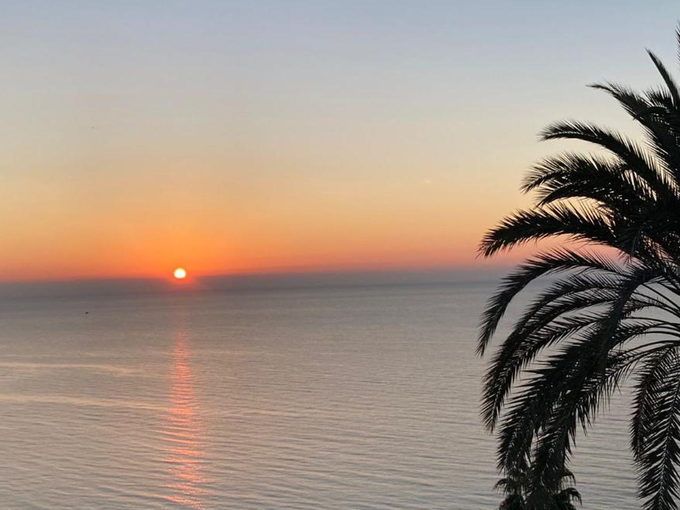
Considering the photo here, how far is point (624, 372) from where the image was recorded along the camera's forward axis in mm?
14794

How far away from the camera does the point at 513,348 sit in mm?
15150

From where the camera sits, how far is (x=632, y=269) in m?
13.9

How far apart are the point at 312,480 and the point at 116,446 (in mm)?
22420

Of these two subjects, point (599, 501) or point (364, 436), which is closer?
point (599, 501)

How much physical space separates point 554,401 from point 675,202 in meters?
3.68

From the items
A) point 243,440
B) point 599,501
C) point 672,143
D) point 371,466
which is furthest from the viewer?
point 243,440

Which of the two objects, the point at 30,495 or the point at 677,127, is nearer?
the point at 677,127

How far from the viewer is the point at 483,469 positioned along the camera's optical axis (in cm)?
6141

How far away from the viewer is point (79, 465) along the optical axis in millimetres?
66104

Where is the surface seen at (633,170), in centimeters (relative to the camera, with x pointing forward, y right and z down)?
(1415, 479, -139)

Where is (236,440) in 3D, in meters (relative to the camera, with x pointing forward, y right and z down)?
(76.15, -9.24, 16.51)

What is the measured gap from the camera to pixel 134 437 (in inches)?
3087

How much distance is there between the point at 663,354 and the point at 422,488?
44.3m

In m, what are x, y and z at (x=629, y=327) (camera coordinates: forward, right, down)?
(14.69, 4.88, 1.22)

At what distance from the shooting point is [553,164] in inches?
560

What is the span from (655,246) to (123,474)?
55.6 meters

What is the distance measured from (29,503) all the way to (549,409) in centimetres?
5048

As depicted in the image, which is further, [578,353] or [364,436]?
[364,436]

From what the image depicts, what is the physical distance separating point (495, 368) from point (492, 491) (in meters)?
43.7

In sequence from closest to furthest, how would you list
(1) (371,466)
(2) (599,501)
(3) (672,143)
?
(3) (672,143)
(2) (599,501)
(1) (371,466)

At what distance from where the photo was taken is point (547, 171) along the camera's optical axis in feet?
46.7

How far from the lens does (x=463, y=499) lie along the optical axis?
54.0 metres
